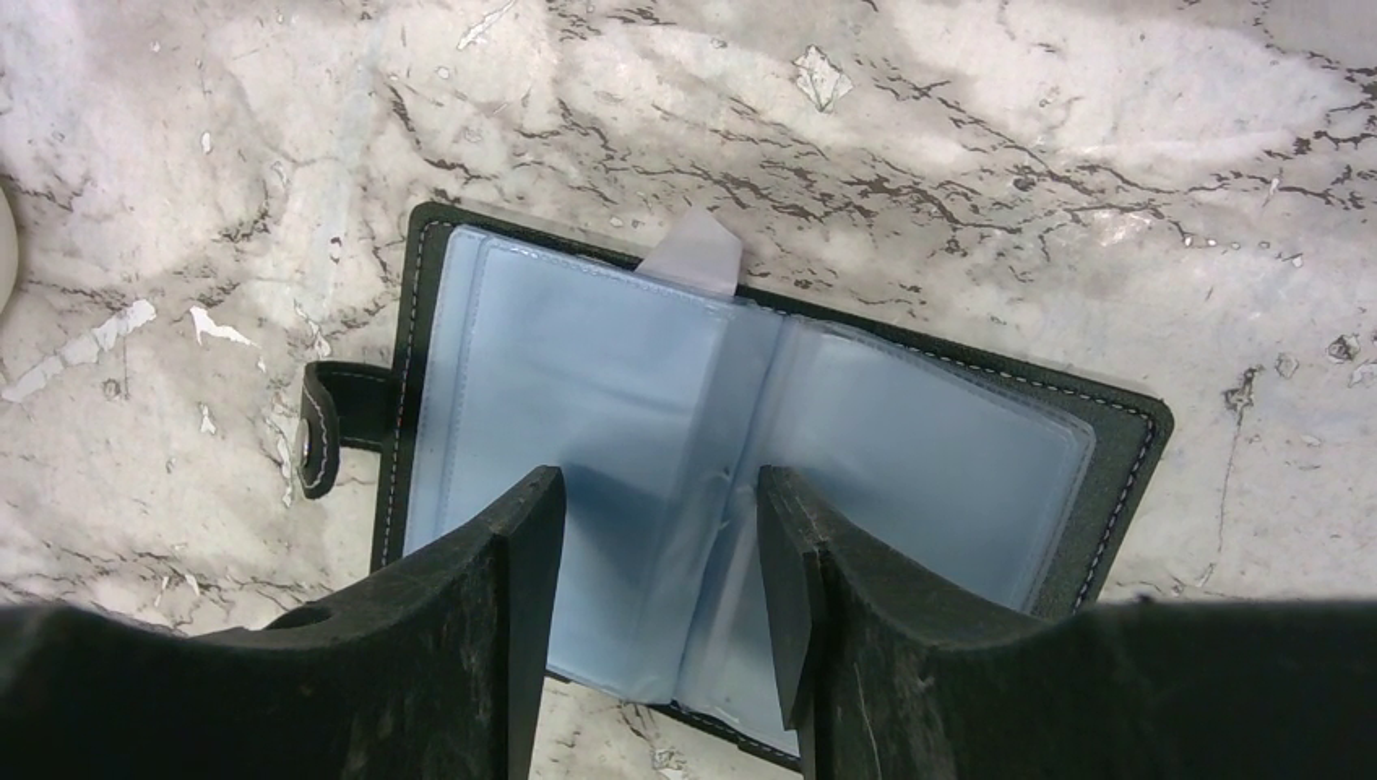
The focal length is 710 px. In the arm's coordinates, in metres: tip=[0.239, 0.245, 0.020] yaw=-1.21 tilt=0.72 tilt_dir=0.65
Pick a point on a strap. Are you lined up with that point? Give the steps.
Strap: pixel (332, 421)
Going straight down, the gripper lands at: (661, 481)
Error right in the image ≈ -0.064 m
Error up in the image ≈ 0.015 m
Image right, in the arm's axes = (cos(yaw), sin(yaw)) = (cos(-1.21), sin(-1.21)) = (0.353, -0.936)
Image up, in the arm's axes = (-sin(yaw), cos(yaw)) = (0.936, 0.353)
Move = error right × image right + error up × image up = -0.064 × (0.353, -0.936) + 0.015 × (0.936, 0.353) = (-0.009, 0.065) m
New position = tip + move = (0.239, 0.245) + (-0.009, 0.065) = (0.230, 0.310) m
Length of the move = √((-0.009)² + 0.065²) = 0.066 m
Lined up (within 0.02 m)? 0.066 ≥ 0.02, so no
